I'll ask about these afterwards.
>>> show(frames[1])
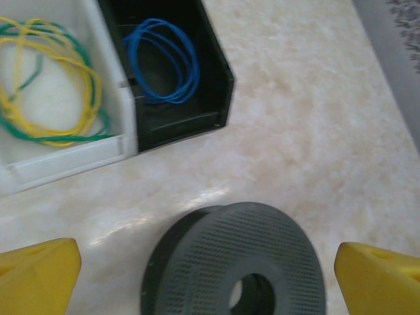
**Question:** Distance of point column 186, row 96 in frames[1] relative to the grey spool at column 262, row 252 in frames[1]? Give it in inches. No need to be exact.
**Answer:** 8 inches

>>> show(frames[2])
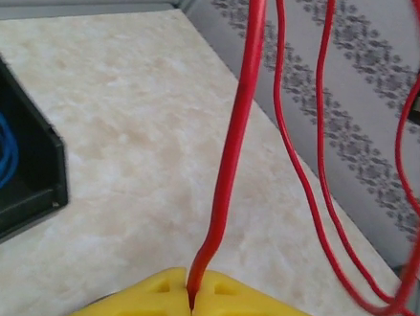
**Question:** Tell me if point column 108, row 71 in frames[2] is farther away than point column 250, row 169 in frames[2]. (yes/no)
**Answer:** no

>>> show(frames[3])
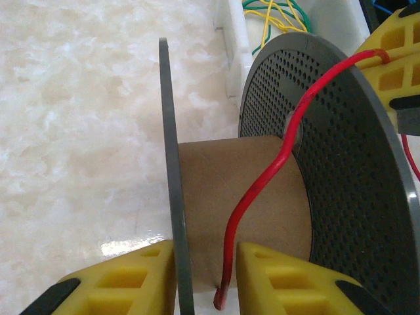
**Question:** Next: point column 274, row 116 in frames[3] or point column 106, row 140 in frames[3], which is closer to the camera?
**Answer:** point column 274, row 116 in frames[3]

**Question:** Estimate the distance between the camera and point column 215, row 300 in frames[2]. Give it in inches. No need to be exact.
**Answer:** 3 inches

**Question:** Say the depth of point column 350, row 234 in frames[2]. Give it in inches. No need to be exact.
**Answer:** 28 inches

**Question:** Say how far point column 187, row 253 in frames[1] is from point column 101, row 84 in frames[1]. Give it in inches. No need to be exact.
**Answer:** 7 inches

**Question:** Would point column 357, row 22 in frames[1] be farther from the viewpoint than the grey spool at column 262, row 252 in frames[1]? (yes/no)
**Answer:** yes

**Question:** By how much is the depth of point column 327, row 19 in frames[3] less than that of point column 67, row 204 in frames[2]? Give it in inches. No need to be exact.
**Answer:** 3 inches

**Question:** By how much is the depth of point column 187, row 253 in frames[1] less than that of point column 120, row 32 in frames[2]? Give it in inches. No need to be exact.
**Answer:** 15 inches

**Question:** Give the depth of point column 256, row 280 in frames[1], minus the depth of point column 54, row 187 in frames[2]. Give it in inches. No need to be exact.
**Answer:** -2 inches

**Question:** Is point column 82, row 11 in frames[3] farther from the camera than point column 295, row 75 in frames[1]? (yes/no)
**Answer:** no

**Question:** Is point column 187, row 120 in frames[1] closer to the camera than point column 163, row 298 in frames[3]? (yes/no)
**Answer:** no

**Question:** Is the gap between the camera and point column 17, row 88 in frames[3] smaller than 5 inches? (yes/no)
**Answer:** no

